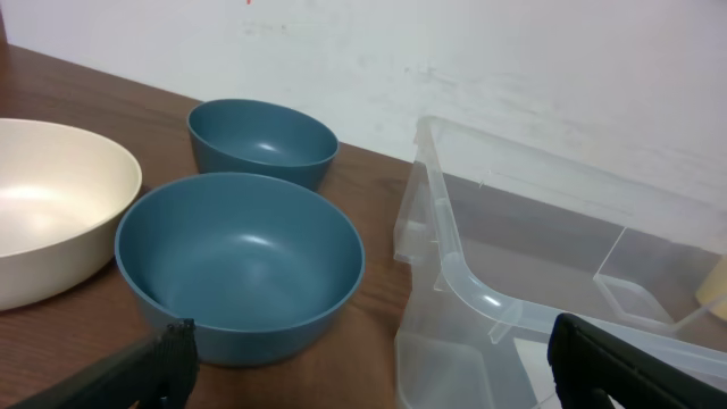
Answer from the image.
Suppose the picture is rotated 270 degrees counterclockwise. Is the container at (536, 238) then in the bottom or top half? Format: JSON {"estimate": "bottom"}
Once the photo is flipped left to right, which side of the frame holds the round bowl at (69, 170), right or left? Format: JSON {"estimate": "right"}
